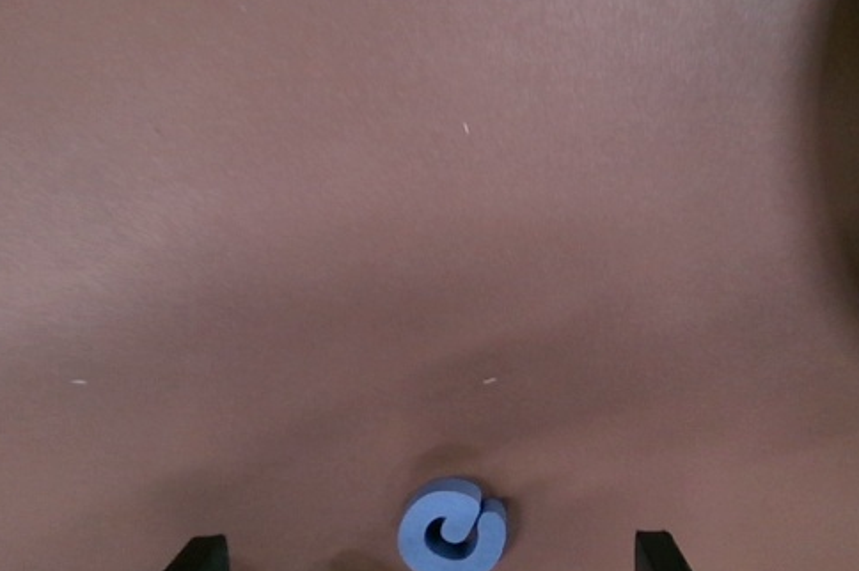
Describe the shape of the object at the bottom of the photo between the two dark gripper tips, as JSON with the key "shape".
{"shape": "curled, like a spiral or a rounded letter G"}

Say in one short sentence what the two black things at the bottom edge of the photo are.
They are the tips of the gripper's fingers.

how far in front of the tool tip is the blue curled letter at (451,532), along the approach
around 1.5 inches

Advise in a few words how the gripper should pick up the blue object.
Center it, then close gently on its outer sides.

